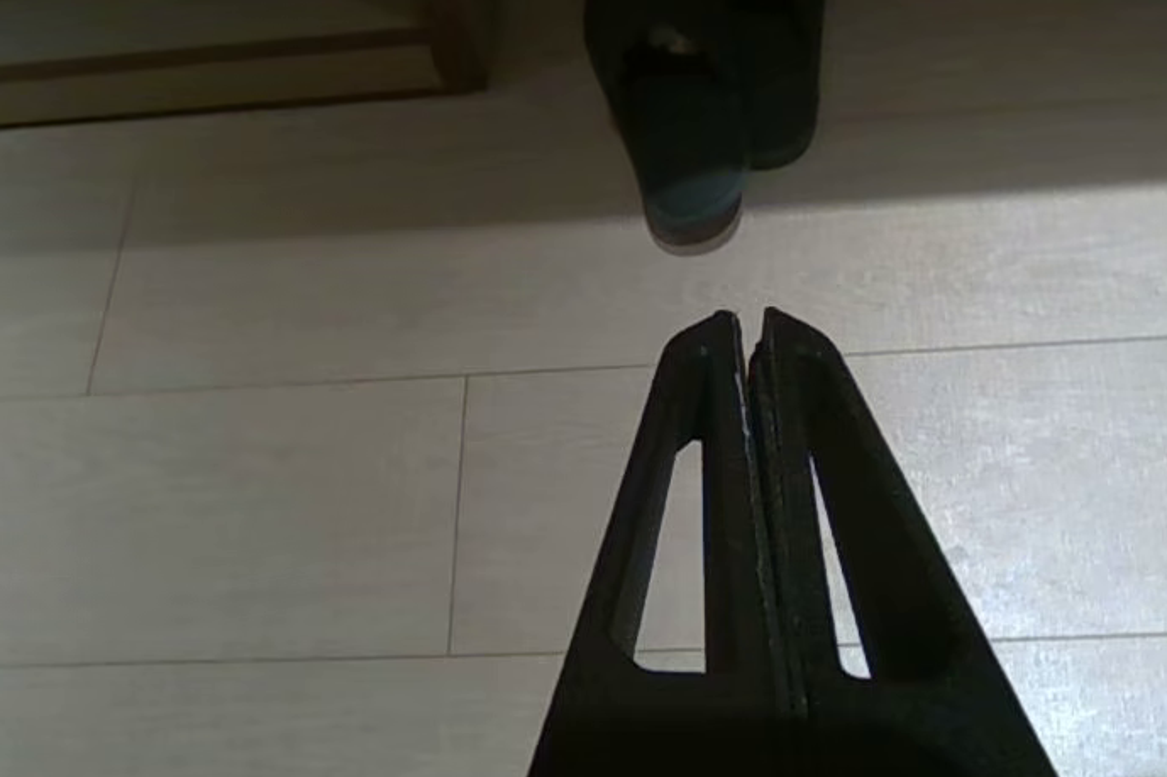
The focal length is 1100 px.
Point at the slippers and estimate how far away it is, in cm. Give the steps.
Location: (707, 58)
Opposite edges: (609, 106), (824, 29)
Size in the image = sqrt((824 - 609)**2 + (106 - 29)**2) = 228 px
True size ~ 18.1 cm
Depth = focal length * true size / size in the image = 1100 * 18.1 / 228 = 87.3 cm
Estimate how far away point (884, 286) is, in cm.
78.1
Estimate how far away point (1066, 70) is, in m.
0.836
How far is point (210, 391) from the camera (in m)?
0.801
